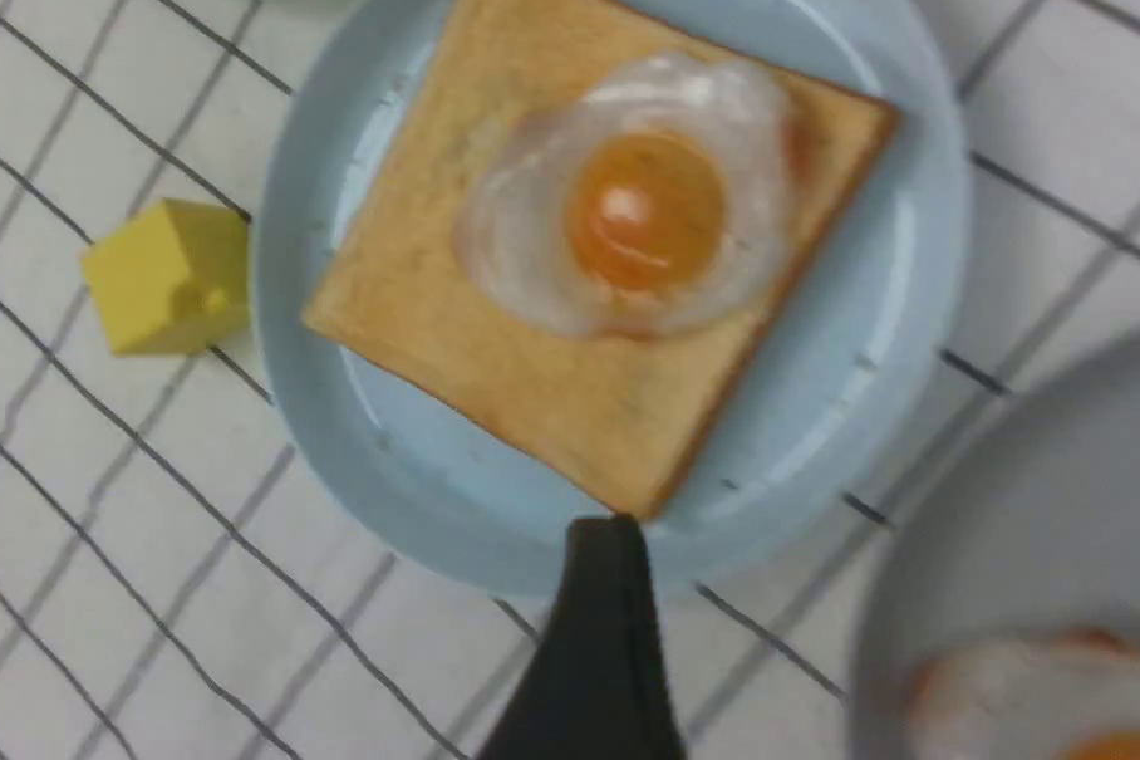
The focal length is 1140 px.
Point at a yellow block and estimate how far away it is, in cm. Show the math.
Position in the image: (168, 278)
Edges: (84, 279), (249, 276)
Size in pixels = sqrt((249 - 84)^2 + (279 - 276)^2) = 165 px
True size ≈ 5.1 cm
Distance = focal length * true size / size in pixels = 1140 * 5.1 / 165 = 35.2 cm
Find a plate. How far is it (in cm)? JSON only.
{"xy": [899, 269], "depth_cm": 28.1}
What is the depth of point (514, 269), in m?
0.29
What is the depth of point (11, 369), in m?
0.41
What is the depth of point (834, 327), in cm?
28.7
